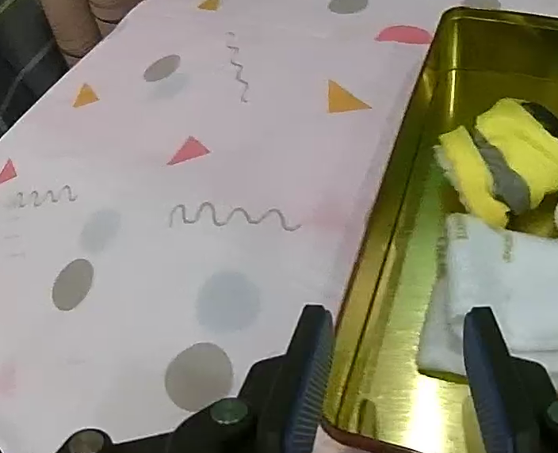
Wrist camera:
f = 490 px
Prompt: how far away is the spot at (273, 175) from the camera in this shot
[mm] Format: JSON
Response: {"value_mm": 264}

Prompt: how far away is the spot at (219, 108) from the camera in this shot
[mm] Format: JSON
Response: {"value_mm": 308}

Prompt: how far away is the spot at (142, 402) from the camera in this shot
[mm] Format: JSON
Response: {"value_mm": 208}

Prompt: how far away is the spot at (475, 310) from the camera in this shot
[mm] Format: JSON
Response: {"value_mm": 110}

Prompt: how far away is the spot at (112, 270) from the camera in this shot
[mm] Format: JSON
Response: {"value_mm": 256}

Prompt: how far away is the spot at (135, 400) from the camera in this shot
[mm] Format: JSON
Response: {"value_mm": 209}

